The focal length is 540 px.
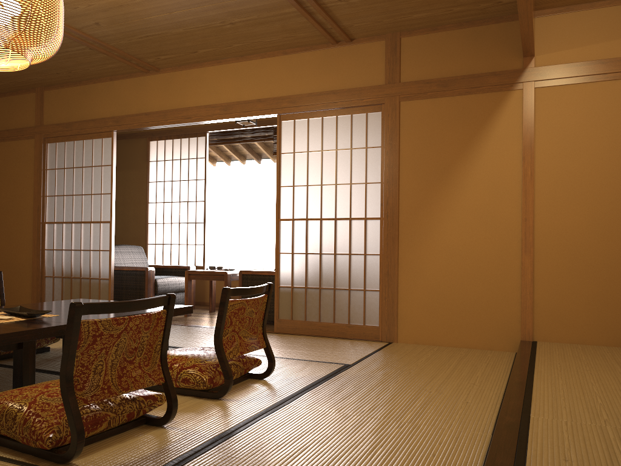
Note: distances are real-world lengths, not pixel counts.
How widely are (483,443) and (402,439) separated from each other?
12.0 inches

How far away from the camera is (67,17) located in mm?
4140

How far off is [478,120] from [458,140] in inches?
7.9

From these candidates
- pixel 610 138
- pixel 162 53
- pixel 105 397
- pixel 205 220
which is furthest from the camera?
pixel 205 220

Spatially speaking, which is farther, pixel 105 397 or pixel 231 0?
pixel 231 0

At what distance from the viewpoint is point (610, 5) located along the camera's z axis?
3.74 m

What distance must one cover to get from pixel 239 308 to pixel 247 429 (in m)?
0.69

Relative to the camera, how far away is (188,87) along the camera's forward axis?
203 inches

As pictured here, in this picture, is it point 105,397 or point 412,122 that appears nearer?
point 105,397

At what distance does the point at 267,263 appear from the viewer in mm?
13573

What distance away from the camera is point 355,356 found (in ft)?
12.2

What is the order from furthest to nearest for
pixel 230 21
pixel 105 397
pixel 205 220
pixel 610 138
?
pixel 205 220, pixel 230 21, pixel 610 138, pixel 105 397

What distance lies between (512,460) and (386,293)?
2.71 meters

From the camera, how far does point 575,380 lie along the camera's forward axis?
269cm

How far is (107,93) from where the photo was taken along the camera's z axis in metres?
5.58

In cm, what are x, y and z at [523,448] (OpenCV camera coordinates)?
(69, 66, 175)

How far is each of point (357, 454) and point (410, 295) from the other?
2.45 metres

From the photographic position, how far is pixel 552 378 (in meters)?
2.73

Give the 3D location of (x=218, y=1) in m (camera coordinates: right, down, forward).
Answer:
(-0.66, -1.73, 3.84)

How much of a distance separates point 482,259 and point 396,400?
5.87ft

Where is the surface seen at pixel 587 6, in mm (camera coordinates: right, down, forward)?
(1958, -1674, 3794)

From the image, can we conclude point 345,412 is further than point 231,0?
No

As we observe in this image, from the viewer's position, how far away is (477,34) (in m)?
4.10
